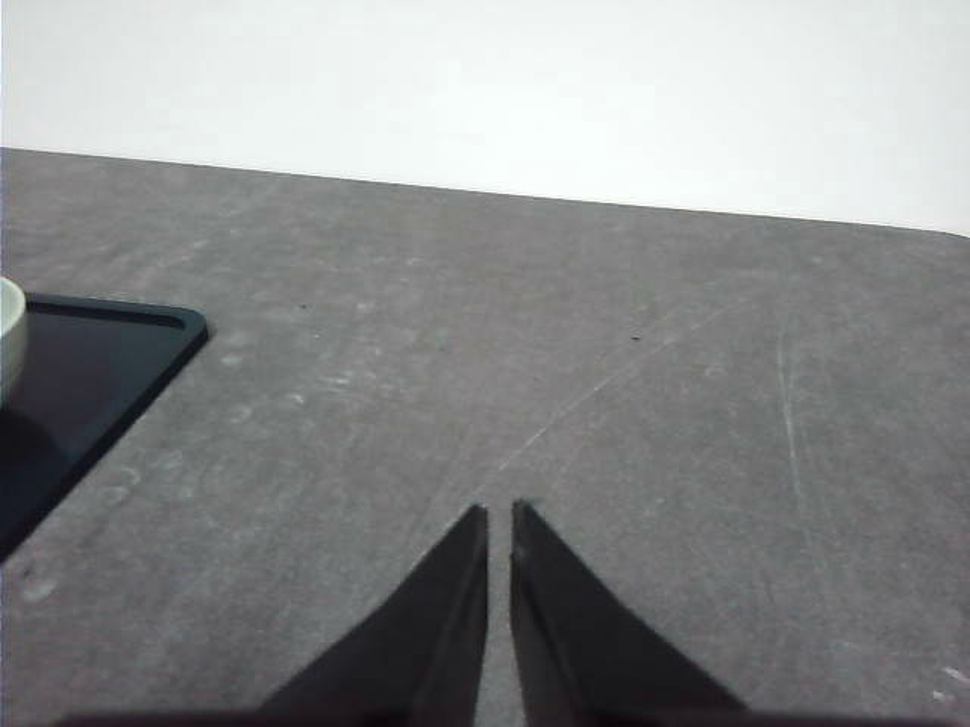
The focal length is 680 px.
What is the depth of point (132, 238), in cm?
54.6
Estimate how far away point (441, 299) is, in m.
0.493
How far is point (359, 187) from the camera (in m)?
0.698
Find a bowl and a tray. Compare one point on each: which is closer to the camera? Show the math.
Bowl: pixel (11, 296), depth ≈ 32.5 cm
Tray: pixel (102, 356), depth ≈ 38.9 cm
Compare the depths: 32.5 < 38.9
Closer: bowl
